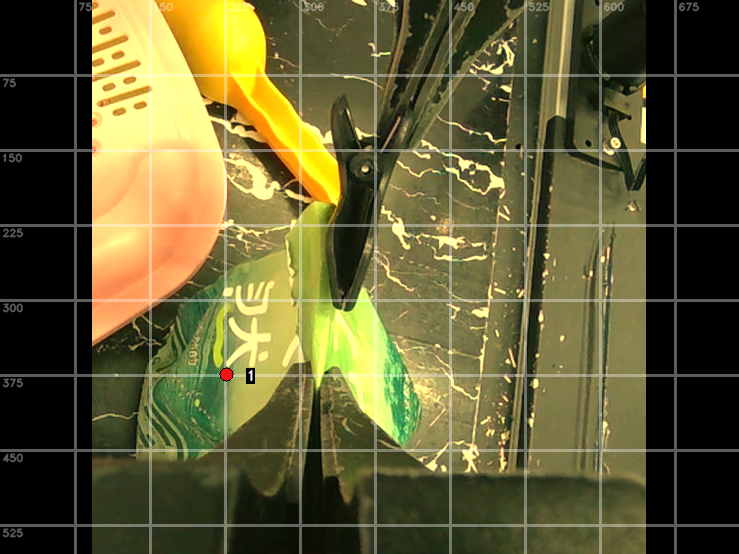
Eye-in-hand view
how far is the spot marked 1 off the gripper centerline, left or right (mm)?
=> 31 mm to the left.
